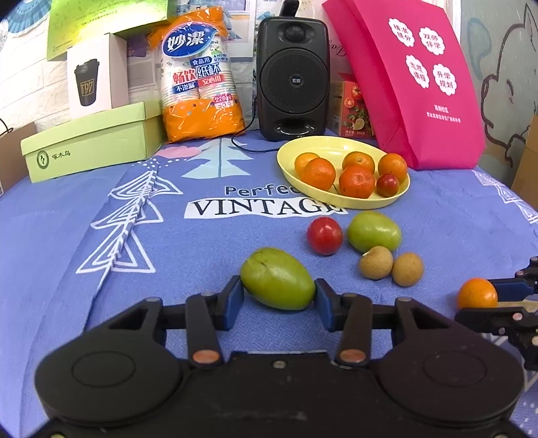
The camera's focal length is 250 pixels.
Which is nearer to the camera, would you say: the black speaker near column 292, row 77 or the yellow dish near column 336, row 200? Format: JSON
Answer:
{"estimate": "yellow dish"}
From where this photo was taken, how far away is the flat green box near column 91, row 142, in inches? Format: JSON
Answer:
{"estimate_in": 12}
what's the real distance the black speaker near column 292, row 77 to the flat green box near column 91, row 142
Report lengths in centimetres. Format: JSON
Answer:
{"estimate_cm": 34}
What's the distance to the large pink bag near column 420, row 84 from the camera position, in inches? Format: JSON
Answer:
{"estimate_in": 14}
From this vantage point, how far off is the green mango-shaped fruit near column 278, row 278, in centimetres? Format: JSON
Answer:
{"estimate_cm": 13}
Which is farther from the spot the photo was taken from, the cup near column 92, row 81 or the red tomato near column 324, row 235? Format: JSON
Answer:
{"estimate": "cup"}
